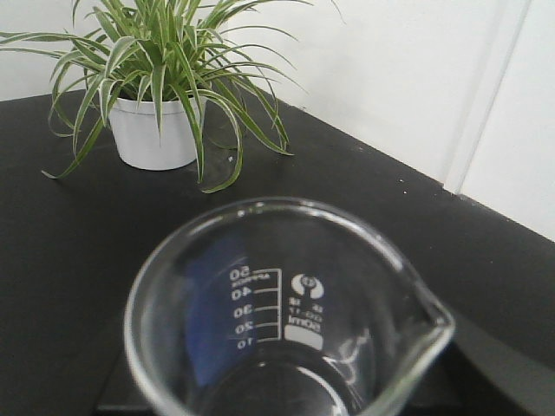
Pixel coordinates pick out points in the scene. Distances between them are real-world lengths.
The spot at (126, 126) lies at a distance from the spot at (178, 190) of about 0.131m.
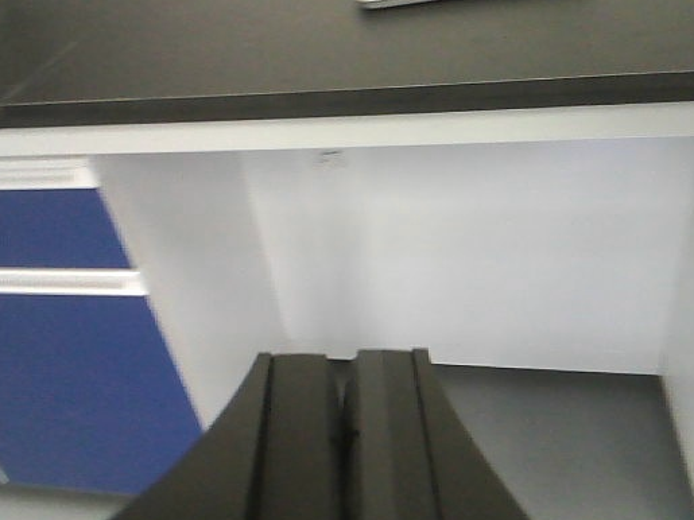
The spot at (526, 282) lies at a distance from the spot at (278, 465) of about 1.076m.
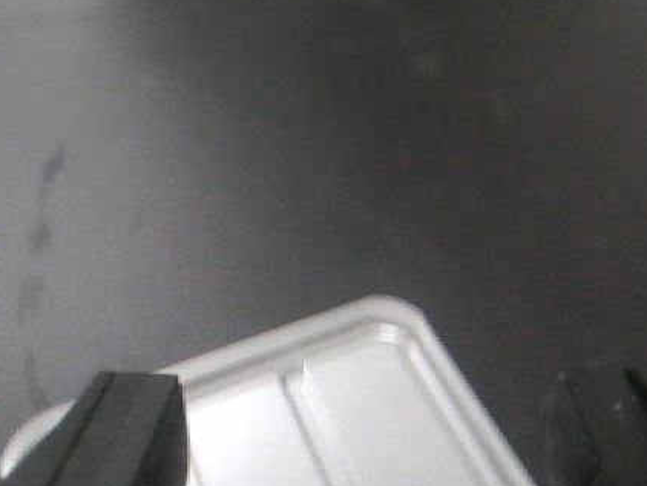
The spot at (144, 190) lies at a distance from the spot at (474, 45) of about 0.222m.
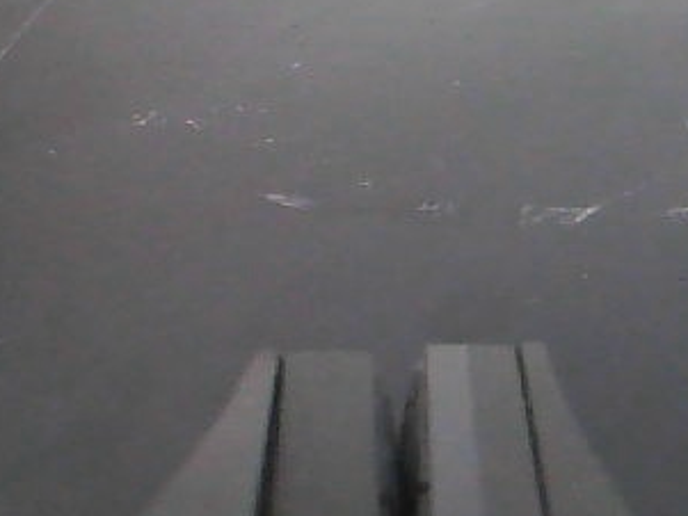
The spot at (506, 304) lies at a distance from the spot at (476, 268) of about 0.017m.
